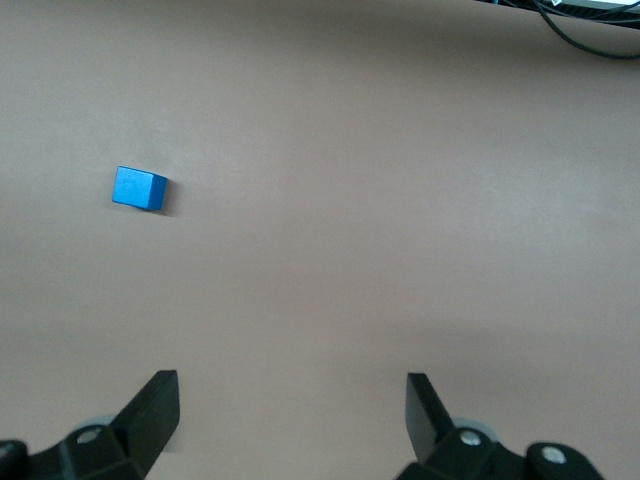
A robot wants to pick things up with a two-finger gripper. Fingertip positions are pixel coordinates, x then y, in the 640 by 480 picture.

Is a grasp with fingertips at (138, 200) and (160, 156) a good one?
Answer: No

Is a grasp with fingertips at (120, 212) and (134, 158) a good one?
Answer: Yes

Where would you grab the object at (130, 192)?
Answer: [[134, 161], [151, 218]]

